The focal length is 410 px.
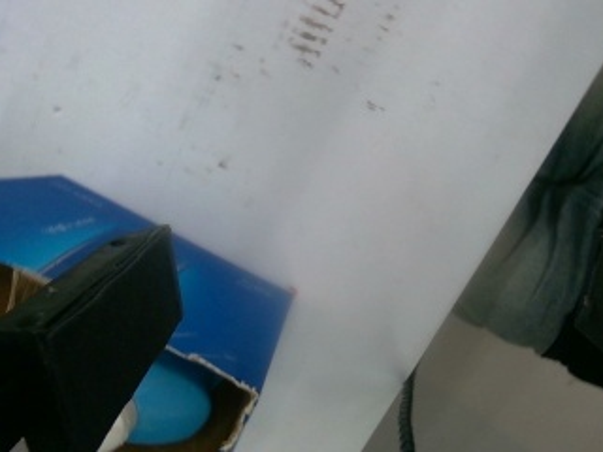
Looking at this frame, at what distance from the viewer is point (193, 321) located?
27.7 cm

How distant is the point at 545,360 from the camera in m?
1.094

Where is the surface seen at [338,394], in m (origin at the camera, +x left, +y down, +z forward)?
(-0.039, 0.175, 0.422)

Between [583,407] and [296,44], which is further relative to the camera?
[583,407]

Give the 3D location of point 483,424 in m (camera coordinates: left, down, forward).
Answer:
(-0.536, 0.586, 1.155)

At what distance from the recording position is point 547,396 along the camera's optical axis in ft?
3.668

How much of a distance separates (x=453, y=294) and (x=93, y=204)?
340 mm

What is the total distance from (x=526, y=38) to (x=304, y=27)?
0.192 meters

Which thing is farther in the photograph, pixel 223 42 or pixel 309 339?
pixel 309 339

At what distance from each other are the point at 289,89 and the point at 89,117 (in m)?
0.182

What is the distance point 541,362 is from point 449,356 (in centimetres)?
26.6

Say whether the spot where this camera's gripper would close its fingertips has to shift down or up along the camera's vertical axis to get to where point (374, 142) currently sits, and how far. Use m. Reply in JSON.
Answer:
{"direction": "up", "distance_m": 0.083}

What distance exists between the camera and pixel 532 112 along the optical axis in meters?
0.347

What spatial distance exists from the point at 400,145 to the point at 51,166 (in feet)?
1.054

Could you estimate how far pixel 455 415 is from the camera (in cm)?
115.4

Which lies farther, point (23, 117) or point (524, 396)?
point (524, 396)

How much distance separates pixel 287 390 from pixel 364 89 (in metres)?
0.308

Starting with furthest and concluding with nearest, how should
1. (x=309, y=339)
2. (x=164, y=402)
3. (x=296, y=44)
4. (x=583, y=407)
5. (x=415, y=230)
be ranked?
(x=583, y=407) > (x=309, y=339) > (x=415, y=230) > (x=296, y=44) > (x=164, y=402)

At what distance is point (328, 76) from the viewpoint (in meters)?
0.358

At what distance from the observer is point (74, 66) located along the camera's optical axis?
37.6 cm

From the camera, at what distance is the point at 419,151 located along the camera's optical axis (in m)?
0.364

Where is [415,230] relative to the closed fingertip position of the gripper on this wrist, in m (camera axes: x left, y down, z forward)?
(-0.088, -0.003, 0.267)

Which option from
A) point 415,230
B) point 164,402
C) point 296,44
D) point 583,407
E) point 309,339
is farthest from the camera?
point 583,407

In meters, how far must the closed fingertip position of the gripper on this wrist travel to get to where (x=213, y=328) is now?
0.196

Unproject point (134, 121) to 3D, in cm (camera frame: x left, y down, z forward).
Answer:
(14.9, -9.4, 38.1)

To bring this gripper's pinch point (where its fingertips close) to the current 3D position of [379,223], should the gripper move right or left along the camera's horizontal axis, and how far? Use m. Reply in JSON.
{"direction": "right", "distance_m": 0.054}

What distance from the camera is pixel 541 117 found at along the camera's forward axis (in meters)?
0.348
